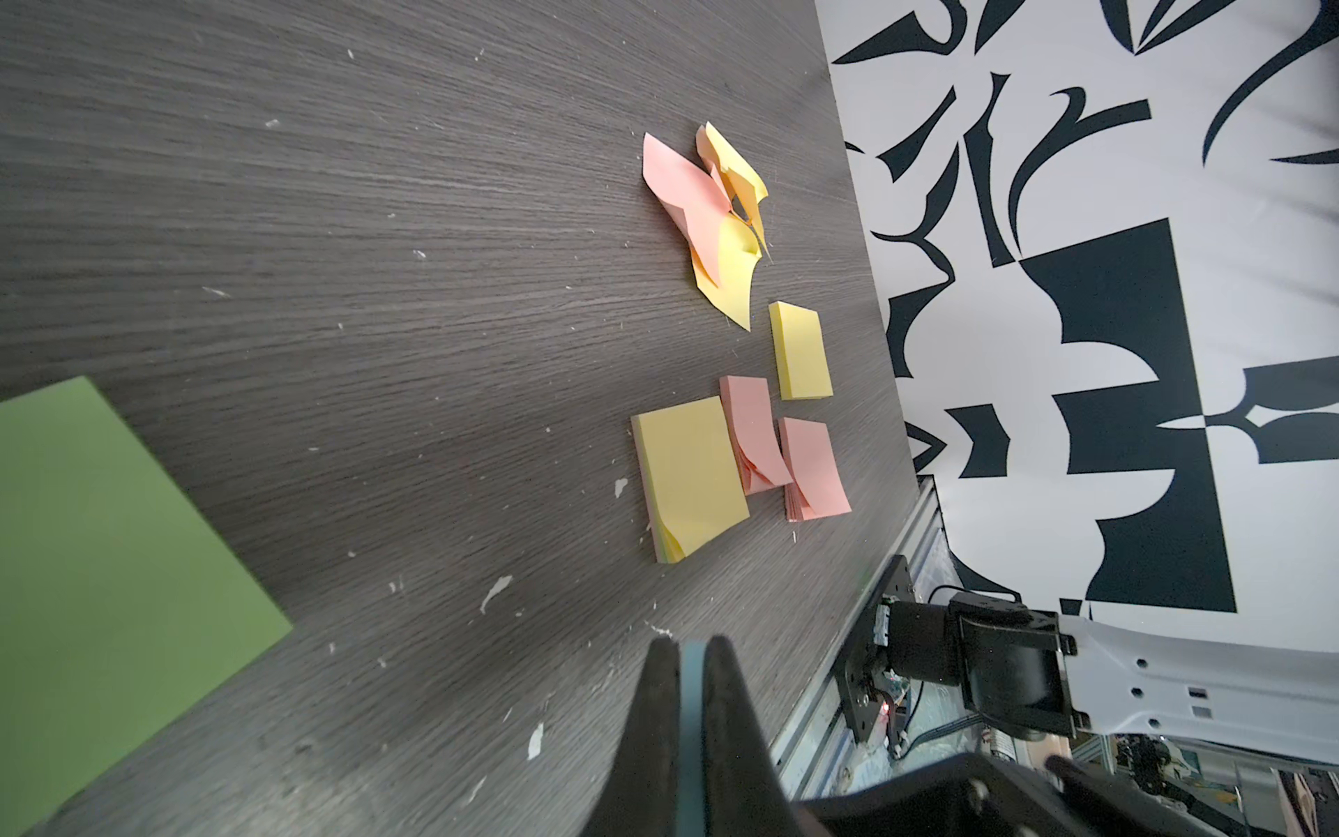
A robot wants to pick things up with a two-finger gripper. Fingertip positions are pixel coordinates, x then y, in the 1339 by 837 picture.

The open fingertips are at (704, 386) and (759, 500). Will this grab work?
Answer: Yes

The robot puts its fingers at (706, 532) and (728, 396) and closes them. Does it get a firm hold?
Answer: No

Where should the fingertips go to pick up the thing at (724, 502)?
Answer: [[704, 388], [731, 532]]

